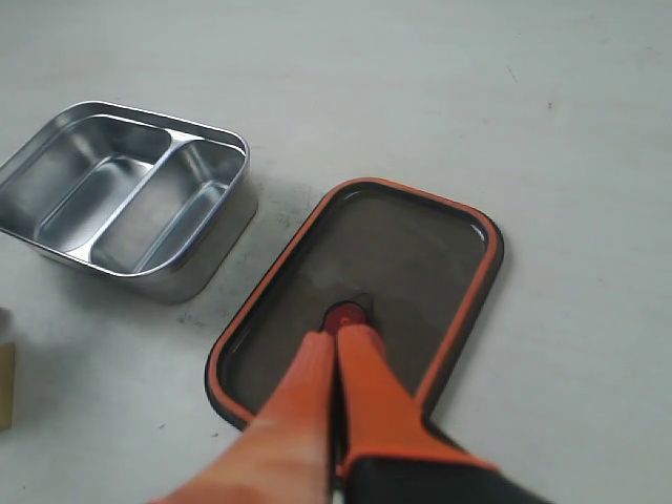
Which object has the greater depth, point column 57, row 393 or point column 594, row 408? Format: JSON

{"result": "point column 57, row 393"}

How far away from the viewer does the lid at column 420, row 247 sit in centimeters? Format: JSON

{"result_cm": 40.2}

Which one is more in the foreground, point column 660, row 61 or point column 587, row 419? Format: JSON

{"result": "point column 587, row 419"}

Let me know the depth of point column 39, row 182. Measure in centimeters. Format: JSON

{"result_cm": 48.2}

